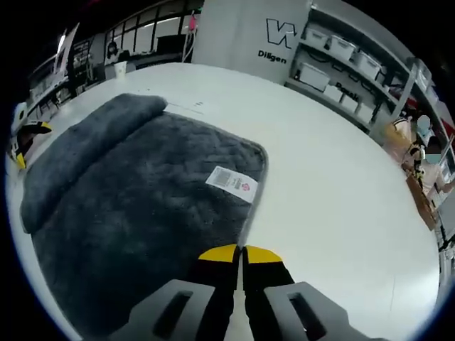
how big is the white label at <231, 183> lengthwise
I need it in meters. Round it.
0.05 meters.
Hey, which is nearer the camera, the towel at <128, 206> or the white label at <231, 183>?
The towel.
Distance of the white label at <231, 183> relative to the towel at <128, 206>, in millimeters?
111 millimeters.
